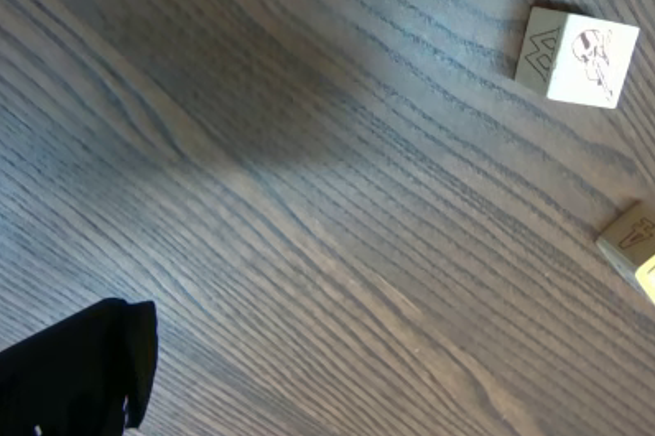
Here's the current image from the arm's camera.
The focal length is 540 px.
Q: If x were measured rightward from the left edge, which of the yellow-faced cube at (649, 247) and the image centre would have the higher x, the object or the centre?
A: the object
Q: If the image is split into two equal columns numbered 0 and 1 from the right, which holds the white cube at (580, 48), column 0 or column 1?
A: column 0
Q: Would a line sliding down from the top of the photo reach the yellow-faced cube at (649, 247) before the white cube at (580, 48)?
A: no
